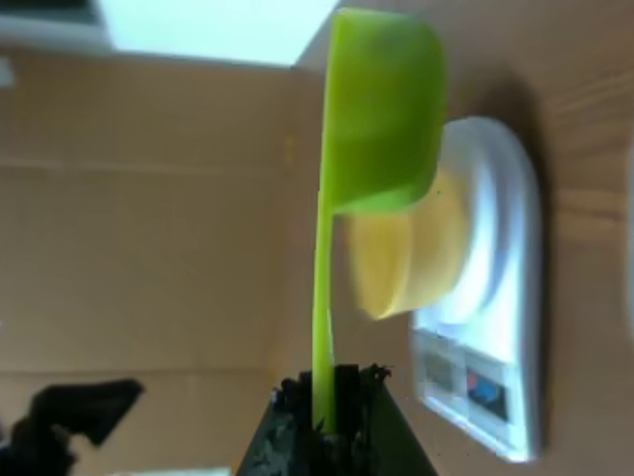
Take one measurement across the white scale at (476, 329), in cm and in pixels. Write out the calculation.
Actual size: about 21.9 cm
Edge pixels: (477, 118), (477, 440)
Apparent size = 440 - 118 = 322 px
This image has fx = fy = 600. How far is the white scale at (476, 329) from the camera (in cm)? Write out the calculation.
Distance from the camera = focal length * actual size / apparent size = 600 * 21.9 / 322 = 40.8 cm
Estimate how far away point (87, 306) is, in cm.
111.4
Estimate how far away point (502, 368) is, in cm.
37.1
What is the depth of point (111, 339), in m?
1.121
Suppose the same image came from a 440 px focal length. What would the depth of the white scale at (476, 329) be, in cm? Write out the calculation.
Distance from the camera = focal length * actual size / apparent size = 440 * 21.9 / 322 = 29.9 cm
